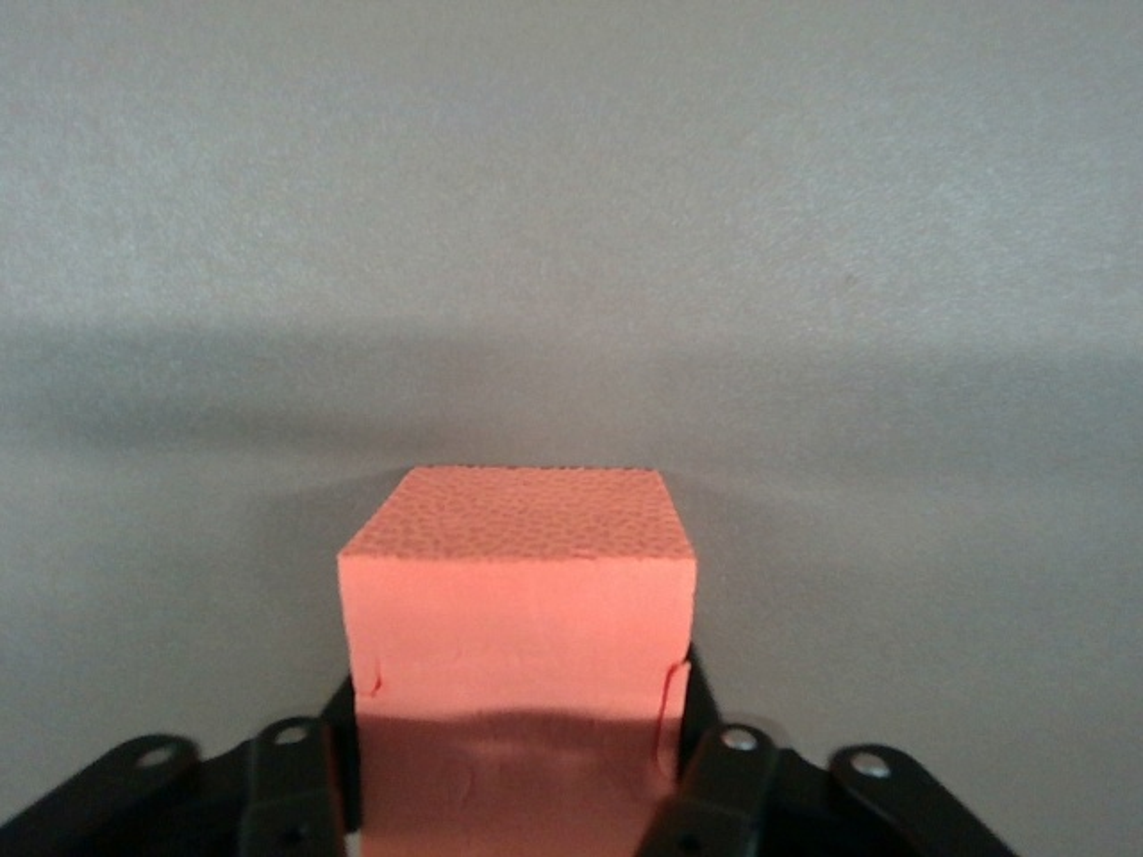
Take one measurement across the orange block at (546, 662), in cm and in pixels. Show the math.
Real span ≈ 5.7 cm
Edge pixels: (350, 662), (684, 662)
Span in pixels = 684 - 350 = 334 px
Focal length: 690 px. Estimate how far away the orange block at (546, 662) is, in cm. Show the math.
Depth = focal length × real span / span in pixels = 690 × 5.7 / 334 = 11.8 cm
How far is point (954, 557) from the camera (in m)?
0.17
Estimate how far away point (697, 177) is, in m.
0.15
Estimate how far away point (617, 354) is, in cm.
16.0
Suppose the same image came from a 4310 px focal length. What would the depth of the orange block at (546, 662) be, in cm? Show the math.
Depth = focal length × real span / span in pixels = 4310 × 5.7 / 334 = 73.6 cm
